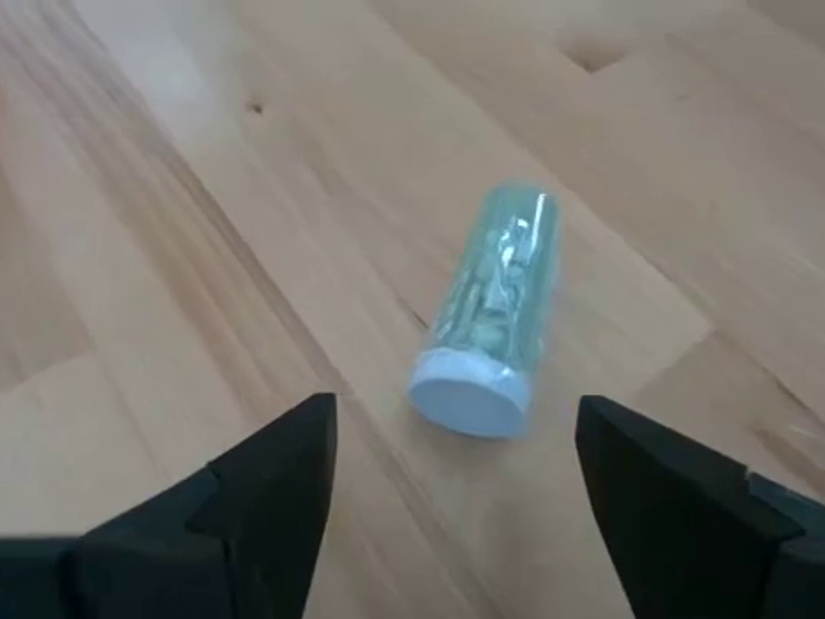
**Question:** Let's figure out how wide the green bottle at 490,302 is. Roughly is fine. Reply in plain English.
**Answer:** I'd estimate 24mm.

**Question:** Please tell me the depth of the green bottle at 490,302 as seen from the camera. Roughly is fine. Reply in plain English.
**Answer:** Roughly 132mm.

